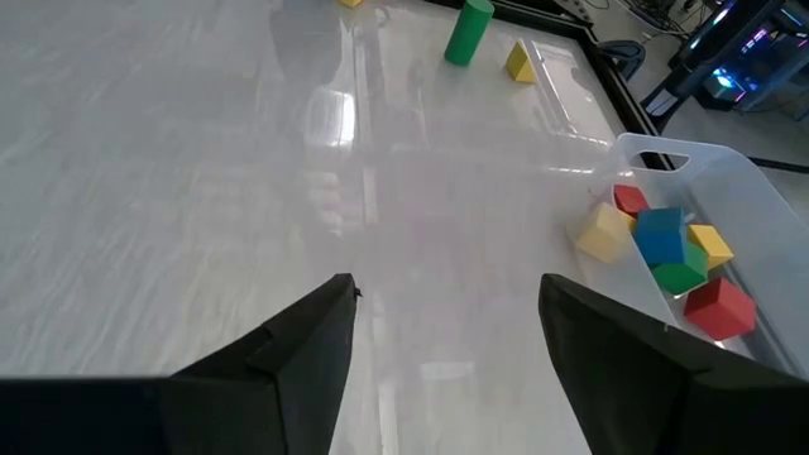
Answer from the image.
### How far do I shift left or right to line up with the yellow block @ (703, 235)? Tell me briefly.
It's 9.3 in right.

### How far do I shift left or right to line up with the cube @ (680, 276)? Tell me briefly.
From here, 7.8 in right.

### Does the red block @ (721, 309) lie on the left-hand or right-hand side of the gripper? Tell me briefly.
My answer: right.

### fingertips to the yellow block @ (703, 235), forward component along the approach axis only? Tell me briefly.
Something like 8.6 in.

